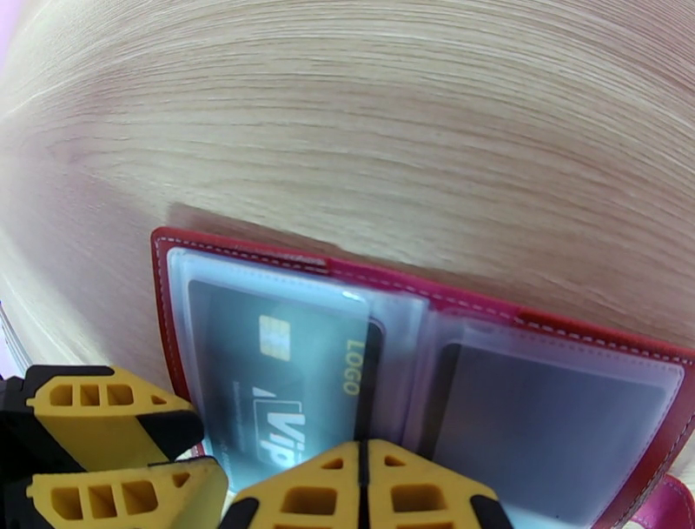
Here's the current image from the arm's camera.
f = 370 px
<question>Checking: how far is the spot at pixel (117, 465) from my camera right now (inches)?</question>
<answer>3.7 in</answer>
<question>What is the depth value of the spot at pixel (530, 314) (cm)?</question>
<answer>6.8 cm</answer>
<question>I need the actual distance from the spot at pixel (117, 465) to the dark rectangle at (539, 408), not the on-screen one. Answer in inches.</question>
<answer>5.4 in</answer>
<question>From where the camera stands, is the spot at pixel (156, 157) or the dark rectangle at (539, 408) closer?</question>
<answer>The dark rectangle at (539, 408)</answer>
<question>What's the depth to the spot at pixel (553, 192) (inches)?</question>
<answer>2.5 in</answer>
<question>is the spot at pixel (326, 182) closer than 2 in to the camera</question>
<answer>Nope</answer>
